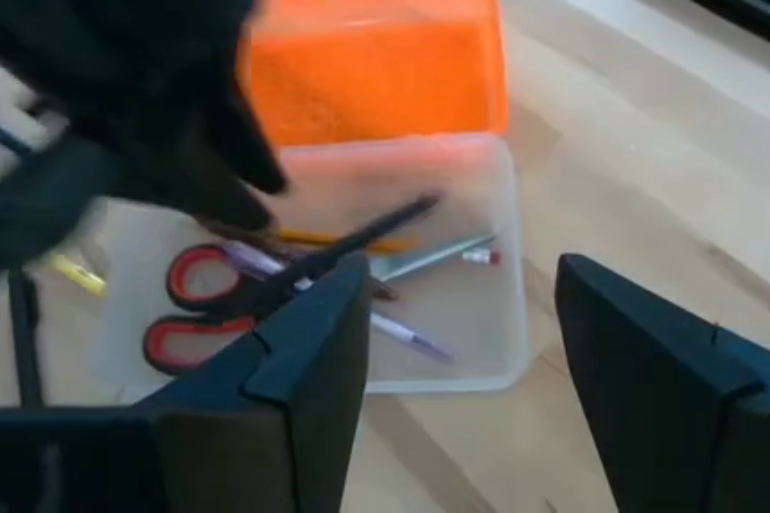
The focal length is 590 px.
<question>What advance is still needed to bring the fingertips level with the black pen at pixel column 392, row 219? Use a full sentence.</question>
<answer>For the fingertips to be even with the black pen at pixel column 392, row 219, the arm must advance 214 millimetres.</answer>
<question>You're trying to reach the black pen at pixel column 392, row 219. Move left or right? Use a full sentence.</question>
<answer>To reach the black pen at pixel column 392, row 219, the hand has to go left.</answer>
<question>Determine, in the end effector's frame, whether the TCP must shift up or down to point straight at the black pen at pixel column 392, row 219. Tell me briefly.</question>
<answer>You'd move down.</answer>
